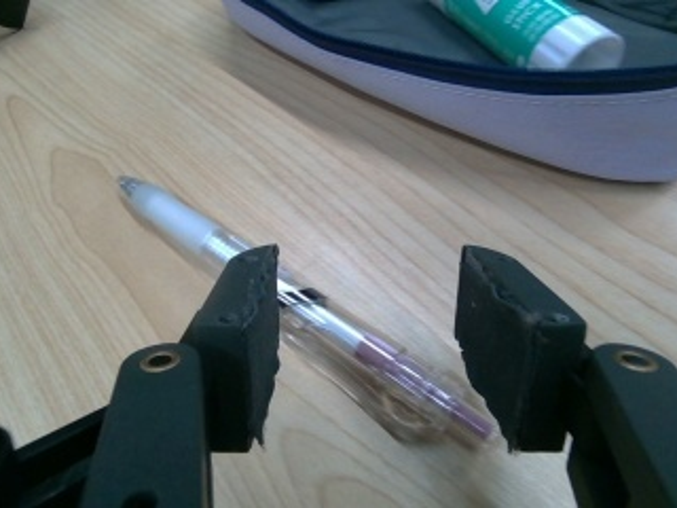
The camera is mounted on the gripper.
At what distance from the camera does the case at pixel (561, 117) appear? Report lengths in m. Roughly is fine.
0.13

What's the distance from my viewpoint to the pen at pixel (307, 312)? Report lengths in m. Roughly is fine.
0.12

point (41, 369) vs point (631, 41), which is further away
point (631, 41)

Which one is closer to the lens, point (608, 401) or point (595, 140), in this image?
point (608, 401)

